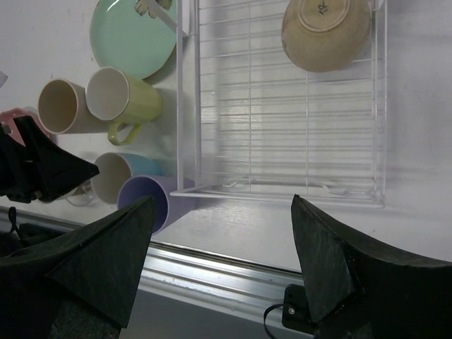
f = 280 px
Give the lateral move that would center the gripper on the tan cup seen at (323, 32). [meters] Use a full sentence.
Relative to the jaws, the side-to-side position of the tan cup seen at (323, 32) is 0.112 m right.
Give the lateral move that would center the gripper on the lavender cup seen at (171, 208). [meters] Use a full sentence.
Relative to the jaws, the side-to-side position of the lavender cup seen at (171, 208) is 0.077 m left.
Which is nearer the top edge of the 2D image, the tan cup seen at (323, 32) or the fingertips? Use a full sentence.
The tan cup seen at (323, 32) is nearer the top of the 2D image than the fingertips.
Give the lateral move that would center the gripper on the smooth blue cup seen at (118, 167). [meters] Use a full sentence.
Relative to the jaws, the side-to-side position of the smooth blue cup seen at (118, 167) is 0.191 m left.
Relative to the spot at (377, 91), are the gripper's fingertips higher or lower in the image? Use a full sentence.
In the image, the gripper's fingertips appear lower than the spot at (377, 91).
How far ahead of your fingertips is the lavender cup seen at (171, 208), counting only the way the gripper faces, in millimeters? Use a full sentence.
Along where the gripper points, the separation between its tips and the lavender cup seen at (171, 208) is 118 mm.
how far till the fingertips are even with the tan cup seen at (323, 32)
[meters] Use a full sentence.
Along the gripper's pointing direction, the tan cup seen at (323, 32) lies ahead of the fingertips by 0.251 m.
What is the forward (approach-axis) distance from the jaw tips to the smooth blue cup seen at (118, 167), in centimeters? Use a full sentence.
In the pointing direction, the distance still to close between the jaws and the smooth blue cup seen at (118, 167) is 22.2 cm.
